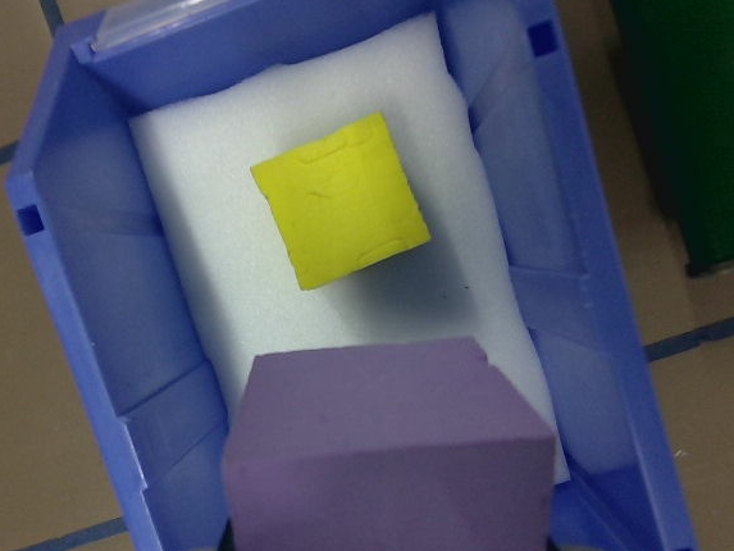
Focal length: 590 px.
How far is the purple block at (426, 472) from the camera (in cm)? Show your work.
Actual size ~ 5.3 cm
Edges: (224, 472), (552, 472)
Size in the image = 552 - 224 = 328 px
Depth = focal length * actual size / size in the image = 590 * 5.3 / 328 = 9.5 cm
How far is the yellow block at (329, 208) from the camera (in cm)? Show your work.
Actual size ~ 5.8 cm
Edges: (280, 229), (405, 176)
Size in the image = sqrt((405 - 280)**2 + (229 - 176)**2) = 136 px
Depth = focal length * actual size / size in the image = 590 * 5.8 / 136 = 25.2 cm
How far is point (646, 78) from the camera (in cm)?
26.6
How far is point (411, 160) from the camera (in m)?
0.31
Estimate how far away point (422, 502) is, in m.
0.10
